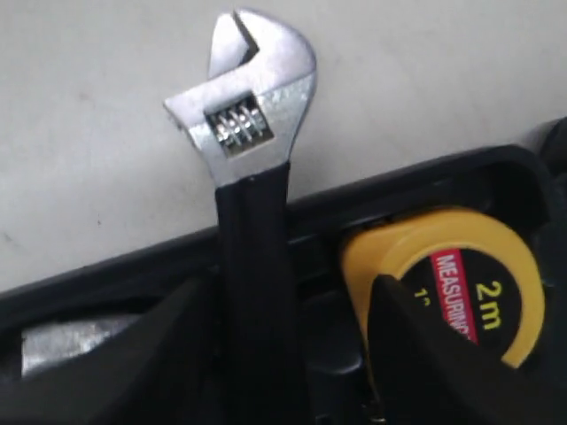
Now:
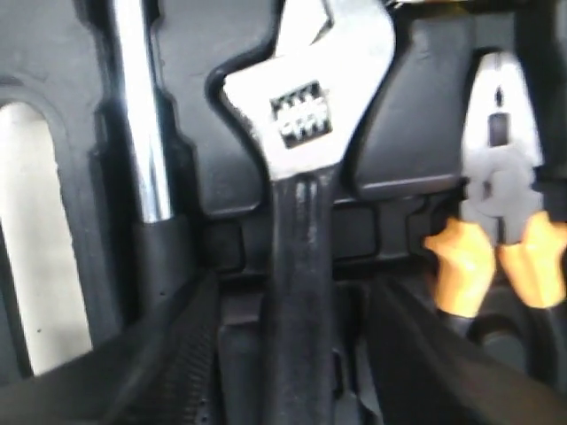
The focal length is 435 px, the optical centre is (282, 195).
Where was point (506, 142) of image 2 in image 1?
out of view
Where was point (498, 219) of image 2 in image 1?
out of view
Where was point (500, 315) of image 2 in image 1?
out of view
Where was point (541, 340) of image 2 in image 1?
out of view
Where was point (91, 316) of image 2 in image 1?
out of view
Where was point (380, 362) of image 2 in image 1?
on the gripper
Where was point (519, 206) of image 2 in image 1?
out of view
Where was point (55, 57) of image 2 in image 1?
out of view
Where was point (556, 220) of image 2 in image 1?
out of view
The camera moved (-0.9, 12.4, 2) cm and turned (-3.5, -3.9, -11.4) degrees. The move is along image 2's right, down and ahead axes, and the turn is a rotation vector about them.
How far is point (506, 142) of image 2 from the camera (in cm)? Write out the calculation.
Match in image 1: out of view, so can't triangulate
Estimated depth: about 14.3 cm
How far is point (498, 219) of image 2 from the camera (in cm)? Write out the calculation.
Match in image 1: out of view, so can't triangulate
Estimated depth: about 14.8 cm
